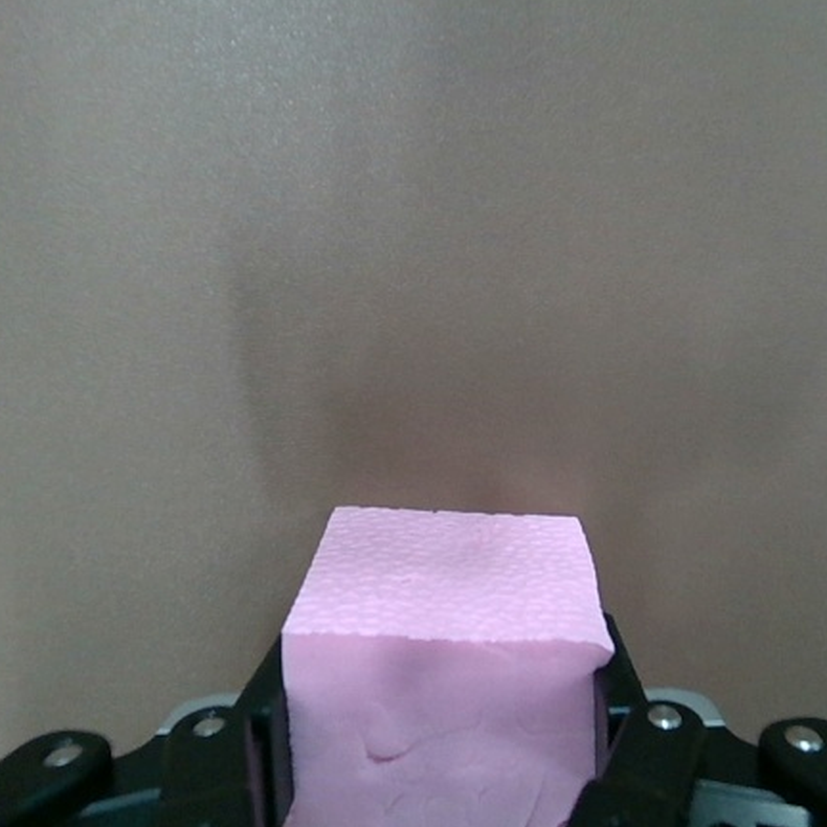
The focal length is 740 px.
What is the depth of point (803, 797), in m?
0.096
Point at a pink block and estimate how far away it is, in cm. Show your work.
Position in the image: (447, 642)
Edge pixels: (284, 670), (592, 670)
Size in pixels = 592 - 284 = 308 px
Physical size ≈ 4.9 cm
Depth = focal length · physical size / size in pixels = 740 · 4.9 / 308 = 11.8 cm
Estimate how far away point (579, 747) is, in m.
0.122
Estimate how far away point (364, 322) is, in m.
0.170
